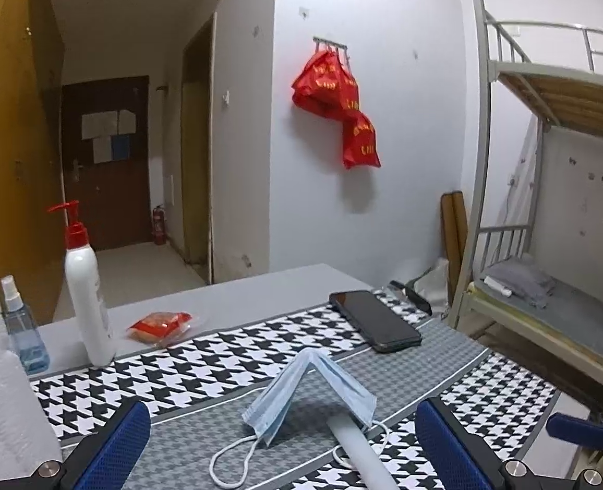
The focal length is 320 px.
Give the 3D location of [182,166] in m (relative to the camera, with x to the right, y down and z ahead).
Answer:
(-1.020, -0.719, 2.638)

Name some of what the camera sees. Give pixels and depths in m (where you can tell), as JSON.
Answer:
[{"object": "white soft bar", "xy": [365, 456], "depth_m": 0.216}, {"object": "pump bottle", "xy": [86, 298], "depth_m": 0.295}, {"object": "bunk bed", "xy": [589, 319]}, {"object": "red packet", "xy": [160, 322], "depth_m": 0.385}, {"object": "small spray bottle", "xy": [20, 332], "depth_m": 0.272}, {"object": "light blue face mask", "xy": [281, 393], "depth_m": 0.246}]

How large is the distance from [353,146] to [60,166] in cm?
316.9

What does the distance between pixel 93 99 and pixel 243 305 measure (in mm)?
3689

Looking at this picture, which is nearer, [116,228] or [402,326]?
[402,326]

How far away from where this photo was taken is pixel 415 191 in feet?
6.453

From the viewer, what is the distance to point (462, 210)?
2196 mm

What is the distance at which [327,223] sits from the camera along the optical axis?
64.34 inches

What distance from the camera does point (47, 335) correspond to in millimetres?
363

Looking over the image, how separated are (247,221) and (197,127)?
4.563 ft

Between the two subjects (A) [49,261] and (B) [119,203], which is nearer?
(A) [49,261]

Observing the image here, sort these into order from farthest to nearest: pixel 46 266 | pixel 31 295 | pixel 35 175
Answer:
1. pixel 46 266
2. pixel 35 175
3. pixel 31 295

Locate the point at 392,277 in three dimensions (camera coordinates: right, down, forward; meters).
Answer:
(0.596, 0.201, 2.043)

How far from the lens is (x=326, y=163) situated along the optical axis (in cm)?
154.4

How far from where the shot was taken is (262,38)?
1307 mm

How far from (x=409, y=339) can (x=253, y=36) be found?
5.193 ft

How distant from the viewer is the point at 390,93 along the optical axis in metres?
1.667

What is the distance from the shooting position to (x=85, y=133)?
2.879 m
